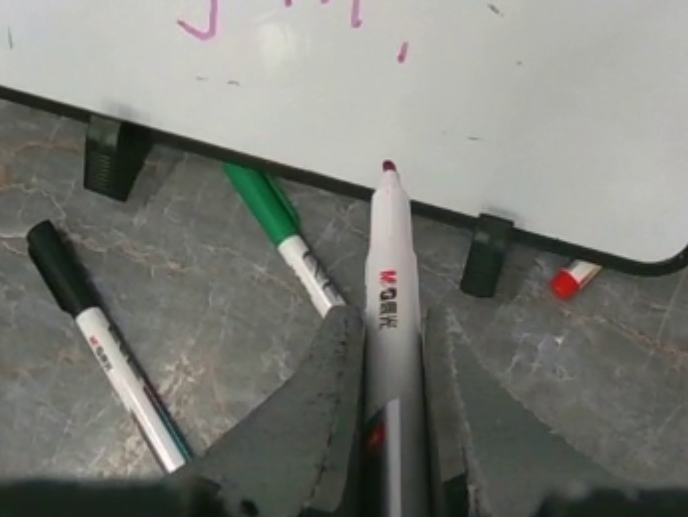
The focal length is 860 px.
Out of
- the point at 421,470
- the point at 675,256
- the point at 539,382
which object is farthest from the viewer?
the point at 539,382

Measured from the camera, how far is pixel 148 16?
0.316 m

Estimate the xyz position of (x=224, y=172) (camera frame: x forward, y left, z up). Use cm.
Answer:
(35.8, 4.8, 3.6)

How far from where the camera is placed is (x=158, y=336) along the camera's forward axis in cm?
34.0

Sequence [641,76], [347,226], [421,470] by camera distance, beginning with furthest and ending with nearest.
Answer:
1. [347,226]
2. [641,76]
3. [421,470]

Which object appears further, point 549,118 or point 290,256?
point 290,256

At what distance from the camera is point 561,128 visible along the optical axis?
0.947ft

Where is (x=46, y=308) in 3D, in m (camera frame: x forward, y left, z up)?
(0.347, 0.115, -0.019)

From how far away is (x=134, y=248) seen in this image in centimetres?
35.1

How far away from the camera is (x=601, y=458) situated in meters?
0.312

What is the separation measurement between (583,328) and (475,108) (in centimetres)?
9.7

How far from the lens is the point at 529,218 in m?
0.309

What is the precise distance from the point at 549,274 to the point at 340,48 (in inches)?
4.68

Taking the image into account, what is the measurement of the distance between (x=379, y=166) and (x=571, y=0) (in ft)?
0.298

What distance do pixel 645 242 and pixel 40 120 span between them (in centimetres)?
25.1

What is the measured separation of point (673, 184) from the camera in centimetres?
28.6

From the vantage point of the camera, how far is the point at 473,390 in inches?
4.14

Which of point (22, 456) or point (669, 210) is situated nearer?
point (669, 210)

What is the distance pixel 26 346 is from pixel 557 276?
207mm

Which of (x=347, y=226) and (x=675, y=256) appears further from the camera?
(x=347, y=226)

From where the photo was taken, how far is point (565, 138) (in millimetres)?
290

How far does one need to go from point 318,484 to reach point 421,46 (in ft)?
0.761

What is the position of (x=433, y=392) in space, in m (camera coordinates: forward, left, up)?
(0.106, -0.011, -0.016)
